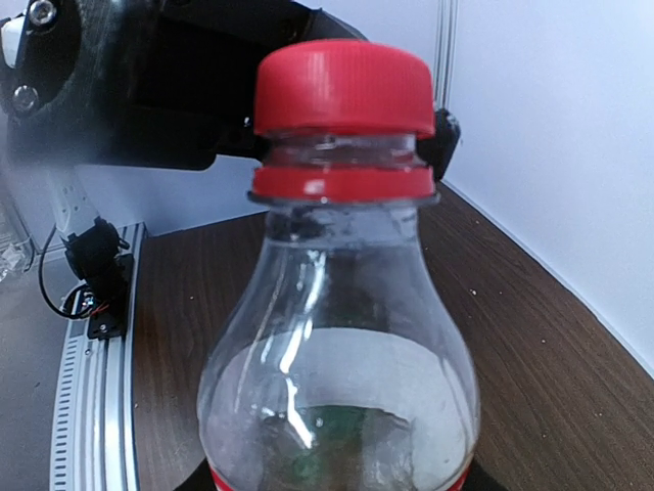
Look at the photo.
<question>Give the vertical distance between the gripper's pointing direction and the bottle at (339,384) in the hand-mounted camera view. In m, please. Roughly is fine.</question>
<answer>up by 0.04 m</answer>
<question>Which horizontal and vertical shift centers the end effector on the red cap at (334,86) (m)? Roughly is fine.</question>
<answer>left by 0.00 m; up by 0.09 m</answer>
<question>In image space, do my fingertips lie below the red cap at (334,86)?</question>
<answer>yes</answer>
